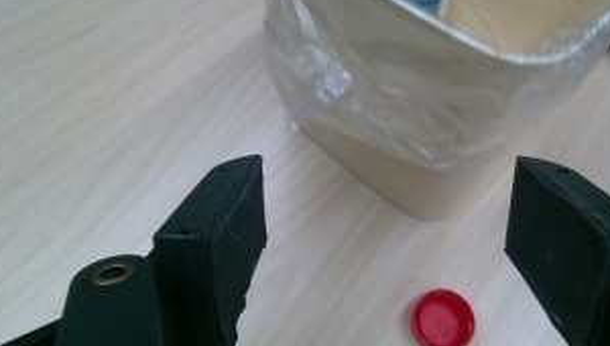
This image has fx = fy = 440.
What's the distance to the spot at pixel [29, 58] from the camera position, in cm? 34.2 cm.
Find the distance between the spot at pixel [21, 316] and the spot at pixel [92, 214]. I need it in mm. 62 mm.
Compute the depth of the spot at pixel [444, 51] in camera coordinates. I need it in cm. 15.0 cm.
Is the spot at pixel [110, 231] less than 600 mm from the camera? Yes.
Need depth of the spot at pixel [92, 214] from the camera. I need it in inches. 10.8 in.
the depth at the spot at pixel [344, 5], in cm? 17.2 cm.
